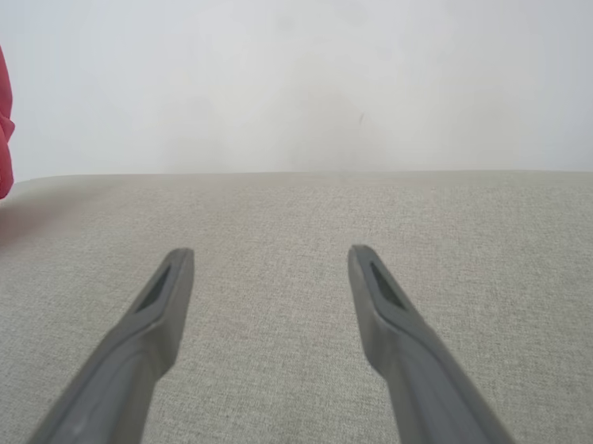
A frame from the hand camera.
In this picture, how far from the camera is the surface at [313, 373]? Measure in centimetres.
18.5
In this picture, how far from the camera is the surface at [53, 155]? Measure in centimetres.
80.6
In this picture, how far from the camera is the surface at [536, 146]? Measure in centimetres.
51.0
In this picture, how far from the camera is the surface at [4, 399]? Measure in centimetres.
19.6
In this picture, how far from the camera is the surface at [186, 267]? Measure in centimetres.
9.5
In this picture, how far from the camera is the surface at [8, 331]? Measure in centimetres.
23.6
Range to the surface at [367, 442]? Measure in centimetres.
15.6
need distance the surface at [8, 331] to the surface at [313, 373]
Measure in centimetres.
19.7
